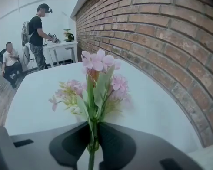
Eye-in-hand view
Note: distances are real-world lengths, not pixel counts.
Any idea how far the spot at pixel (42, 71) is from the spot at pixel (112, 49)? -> 52.0 cm
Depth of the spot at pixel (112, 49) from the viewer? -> 52.8 cm
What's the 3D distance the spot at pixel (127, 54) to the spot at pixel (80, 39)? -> 128.7 cm
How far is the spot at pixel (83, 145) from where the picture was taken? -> 6.9 cm
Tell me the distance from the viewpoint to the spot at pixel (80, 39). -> 119.1 cm
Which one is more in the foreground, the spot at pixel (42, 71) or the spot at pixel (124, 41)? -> The spot at pixel (42, 71)
